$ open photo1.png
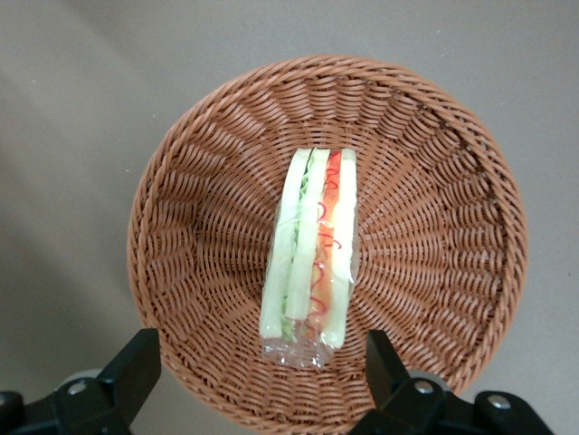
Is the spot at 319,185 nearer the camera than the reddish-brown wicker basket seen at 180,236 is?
yep
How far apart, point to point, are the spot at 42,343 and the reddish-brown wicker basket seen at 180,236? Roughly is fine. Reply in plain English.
I get 178 millimetres.
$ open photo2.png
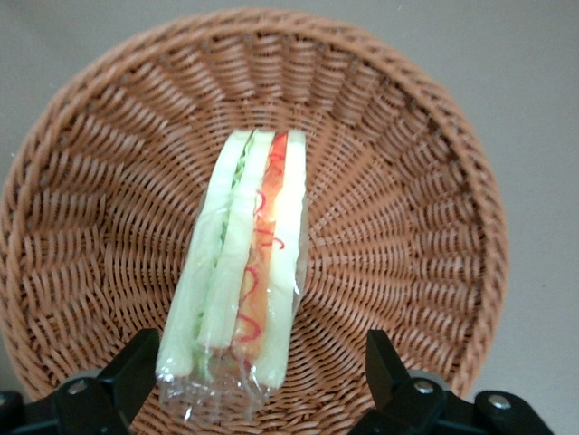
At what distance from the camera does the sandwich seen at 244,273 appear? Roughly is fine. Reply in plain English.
Maybe 148 millimetres.
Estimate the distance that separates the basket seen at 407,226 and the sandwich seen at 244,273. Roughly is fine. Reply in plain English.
Around 146 millimetres, point to point.
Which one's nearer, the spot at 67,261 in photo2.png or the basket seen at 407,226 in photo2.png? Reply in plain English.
Pretty sure it's the spot at 67,261 in photo2.png.
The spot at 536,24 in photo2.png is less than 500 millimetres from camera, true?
yep
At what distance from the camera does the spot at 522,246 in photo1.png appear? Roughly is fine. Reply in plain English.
251 millimetres from the camera.
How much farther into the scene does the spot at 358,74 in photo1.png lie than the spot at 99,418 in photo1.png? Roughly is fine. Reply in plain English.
Something like 151 millimetres.
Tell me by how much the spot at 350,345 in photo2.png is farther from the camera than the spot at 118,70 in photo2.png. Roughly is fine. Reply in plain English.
Depth difference is 70 millimetres.
